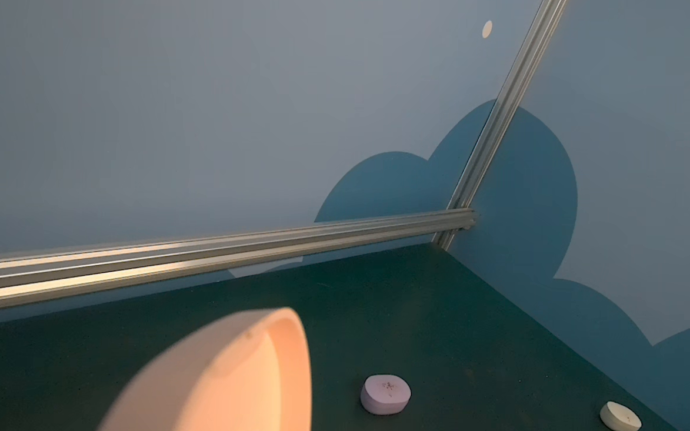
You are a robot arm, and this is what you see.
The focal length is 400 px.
How far do you reckon the surface at 553,15 is from the surface at 91,157 in inches? Roughly is fine.
30
How much farther from the camera is the surface at 547,121 than the surface at 59,71 in inches? Roughly is fine.
16
Next, the distance between the surface at 642,19 and the surface at 547,121. (in inches) Roughly is fine.
8
How much further from the camera does the surface at 565,215 appear to be than the surface at 91,157 in inches? Roughly is fine.
14
